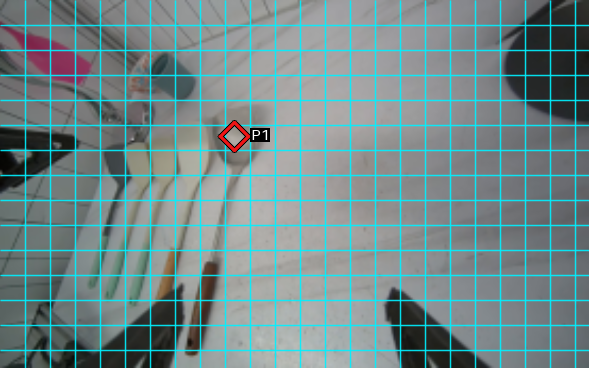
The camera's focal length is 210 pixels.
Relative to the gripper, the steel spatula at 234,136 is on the left.
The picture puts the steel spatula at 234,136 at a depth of 0.37 metres.
